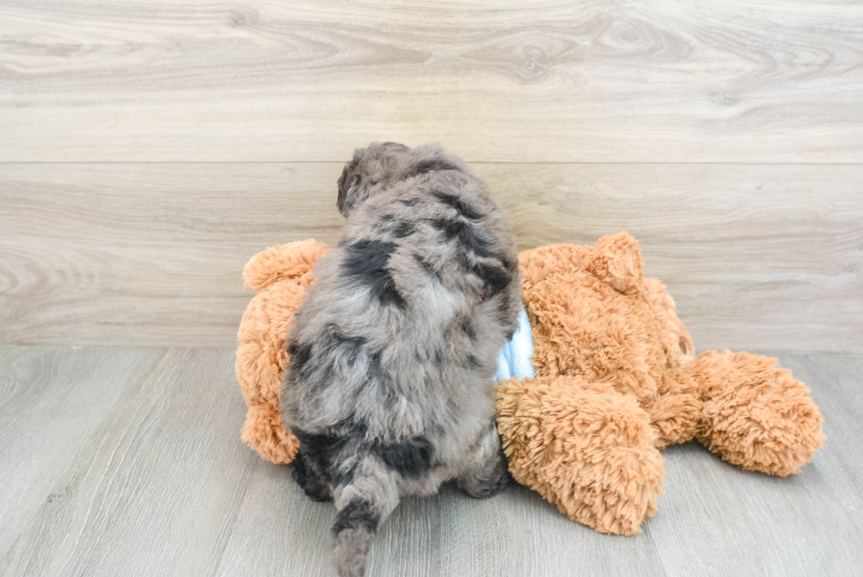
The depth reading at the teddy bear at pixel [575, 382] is 564 mm.
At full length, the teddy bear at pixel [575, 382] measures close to 430 mm.
